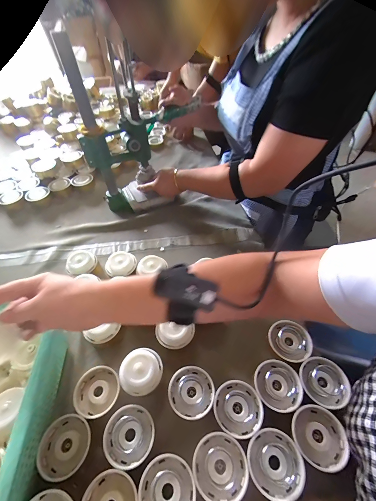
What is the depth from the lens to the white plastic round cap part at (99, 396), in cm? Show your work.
Edges: (96, 366), (96, 419)
Real size across the line of sight ≈ 8.1 cm
Size in the image = 419 - 366 = 53 px
Focal length ≈ 230 px
Depth = focal length · real size / size in the image = 230 · 8.1 / 53 = 35.2 cm
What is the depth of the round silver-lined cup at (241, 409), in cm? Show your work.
Edges: (238, 380), (238, 439)
Real size across the line of sight ≈ 8.8 cm
Size in the image = 439 - 380 = 59 px
Depth = focal length · real size / size in the image = 230 · 8.8 / 59 = 34.3 cm
